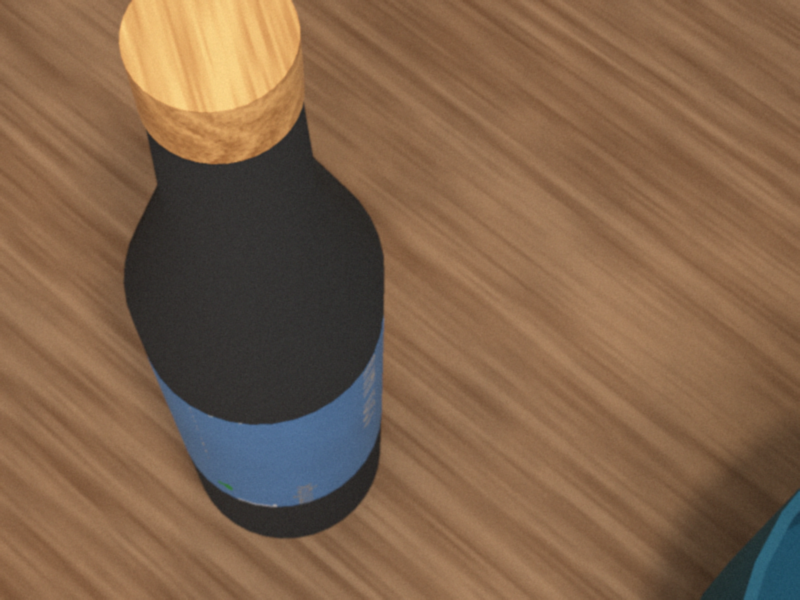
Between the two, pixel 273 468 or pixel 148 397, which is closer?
pixel 273 468

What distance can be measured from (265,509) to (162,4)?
0.199 m

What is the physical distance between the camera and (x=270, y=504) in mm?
382

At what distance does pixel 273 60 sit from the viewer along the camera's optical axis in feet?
0.720

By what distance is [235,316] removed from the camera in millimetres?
276

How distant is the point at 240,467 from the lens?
1.152 ft

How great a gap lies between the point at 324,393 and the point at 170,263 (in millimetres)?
55

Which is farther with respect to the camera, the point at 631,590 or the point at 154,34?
the point at 631,590

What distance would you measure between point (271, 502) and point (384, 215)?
0.128 m

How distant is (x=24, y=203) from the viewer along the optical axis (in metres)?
0.467

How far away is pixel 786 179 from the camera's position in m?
0.477

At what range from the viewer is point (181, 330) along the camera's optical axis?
285mm

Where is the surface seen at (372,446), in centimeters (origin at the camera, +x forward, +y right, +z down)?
(39.0, -0.8, 4.3)

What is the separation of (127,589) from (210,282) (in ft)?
0.582

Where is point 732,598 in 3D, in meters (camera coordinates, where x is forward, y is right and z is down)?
(0.339, 0.085, 0.076)

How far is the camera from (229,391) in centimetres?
29.5
